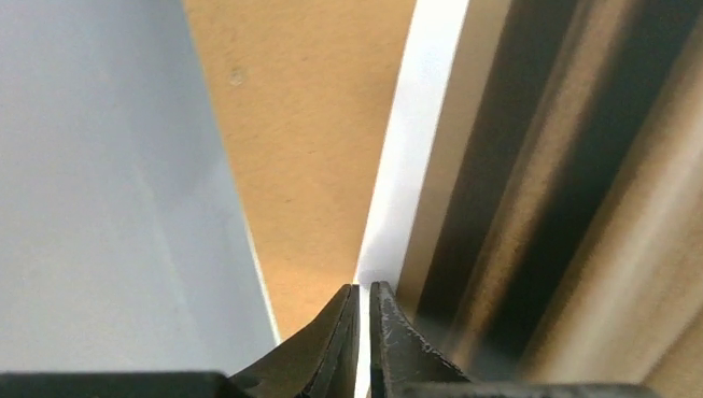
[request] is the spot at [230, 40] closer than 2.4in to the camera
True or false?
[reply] false
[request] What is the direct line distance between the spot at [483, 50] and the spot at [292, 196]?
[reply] 2.9in
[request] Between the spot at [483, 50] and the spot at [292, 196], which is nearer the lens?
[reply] the spot at [483, 50]
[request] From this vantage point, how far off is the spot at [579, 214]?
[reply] 4.6in
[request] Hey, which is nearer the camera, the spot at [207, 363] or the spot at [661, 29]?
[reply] the spot at [661, 29]
